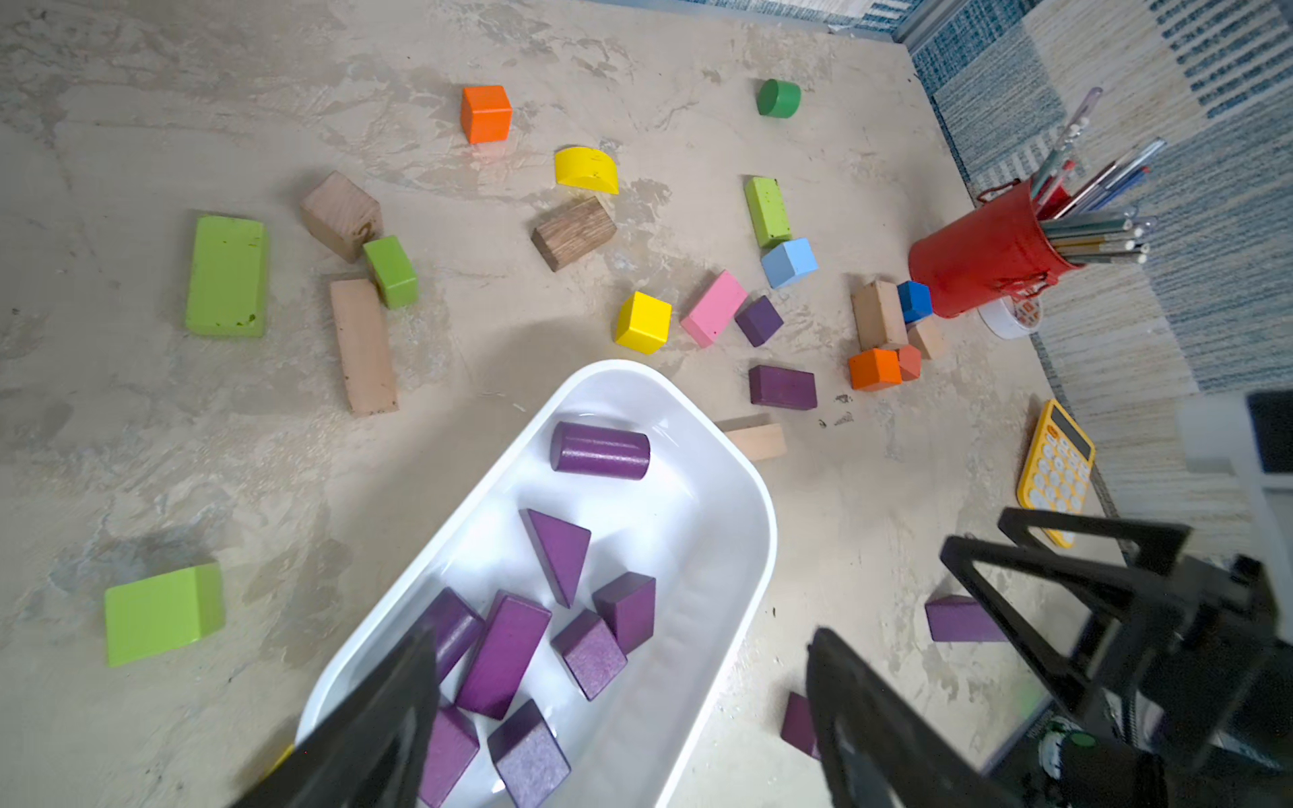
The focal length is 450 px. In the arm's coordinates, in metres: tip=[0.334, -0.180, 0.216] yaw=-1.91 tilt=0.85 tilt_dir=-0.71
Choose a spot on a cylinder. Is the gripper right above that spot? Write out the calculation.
Cylinder: at (590, 450)
Spot straight below the gripper: (501, 580)
Offset right in the image ~ 0.043 m
Offset up in the image ~ 0.069 m
Image right, in the arm's axes = (cos(yaw), sin(yaw)) = (cos(-1.91), sin(-1.91)) = (-0.333, -0.943)
Image up, in the arm's axes = (-sin(yaw), cos(yaw)) = (0.943, -0.333)
Move = offset right * image right + offset up * image up = 0.043 * (-0.333, -0.943) + 0.069 * (0.943, -0.333) = (0.051, -0.064) m
Target = tip + move = (0.334, -0.180) + (0.051, -0.064) = (0.385, -0.244) m
Length of the move = sqrt(0.051**2 + (-0.064)**2) = 0.082 m
Lined up (within 0.02 m)? 0.082 >= 0.02, so no
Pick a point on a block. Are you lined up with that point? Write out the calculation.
Block: at (163, 610)
Spot straight below the gripper: (501, 580)
Offset right in the image ~ -0.141 m
Offset up in the image ~ -0.005 m
Image right, in the arm's axes = (cos(yaw), sin(yaw)) = (cos(-1.91), sin(-1.91)) = (-0.333, -0.943)
Image up, in the arm's axes = (-sin(yaw), cos(yaw)) = (0.943, -0.333)
Move = offset right * image right + offset up * image up = -0.141 * (-0.333, -0.943) + (-0.005) * (0.943, -0.333) = (0.042, 0.135) m
Target = tip + move = (0.334, -0.180) + (0.042, 0.135) = (0.376, -0.045) m
Length of the move = sqrt(0.042**2 + 0.135**2) = 0.141 m
Lined up (within 0.02 m)? 0.141 >= 0.02, so no
